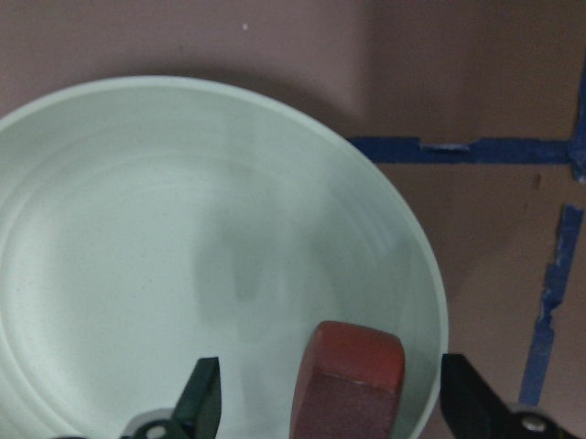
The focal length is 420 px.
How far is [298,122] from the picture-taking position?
0.138 meters

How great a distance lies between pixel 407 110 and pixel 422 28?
1.10 inches

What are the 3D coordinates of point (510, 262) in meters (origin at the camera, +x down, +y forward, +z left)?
(0.017, 0.177, -0.090)

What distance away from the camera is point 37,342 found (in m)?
0.178

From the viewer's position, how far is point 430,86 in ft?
0.510

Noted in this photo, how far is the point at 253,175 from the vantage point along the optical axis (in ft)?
0.527

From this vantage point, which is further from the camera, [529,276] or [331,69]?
[529,276]

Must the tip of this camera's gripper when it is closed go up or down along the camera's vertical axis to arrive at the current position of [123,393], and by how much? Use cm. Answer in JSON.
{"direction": "down", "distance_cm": 2.0}

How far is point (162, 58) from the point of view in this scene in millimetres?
153

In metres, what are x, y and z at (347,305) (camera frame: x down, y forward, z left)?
(0.035, 0.177, -0.022)

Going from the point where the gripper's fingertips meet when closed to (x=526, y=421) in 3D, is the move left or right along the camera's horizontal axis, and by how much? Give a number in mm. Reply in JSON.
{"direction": "right", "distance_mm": 45}

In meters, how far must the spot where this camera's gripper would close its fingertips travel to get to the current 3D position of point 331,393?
0.017

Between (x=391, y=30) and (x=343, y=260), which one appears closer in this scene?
(x=391, y=30)

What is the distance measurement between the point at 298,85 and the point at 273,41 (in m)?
0.017

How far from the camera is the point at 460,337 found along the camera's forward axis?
18.9 cm

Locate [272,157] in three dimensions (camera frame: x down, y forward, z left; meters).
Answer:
(-0.023, 0.154, 0.008)

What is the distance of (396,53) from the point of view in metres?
0.152

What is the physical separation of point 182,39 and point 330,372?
0.416ft

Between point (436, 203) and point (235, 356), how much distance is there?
4.22 inches

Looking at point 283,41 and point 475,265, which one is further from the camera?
point 475,265

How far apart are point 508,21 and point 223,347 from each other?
0.168 meters

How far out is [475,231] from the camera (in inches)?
6.81

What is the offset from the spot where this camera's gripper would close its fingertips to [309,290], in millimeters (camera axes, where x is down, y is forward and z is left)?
(-29, 17, 7)

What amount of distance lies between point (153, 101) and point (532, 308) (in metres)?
0.174

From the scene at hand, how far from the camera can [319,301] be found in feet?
0.584
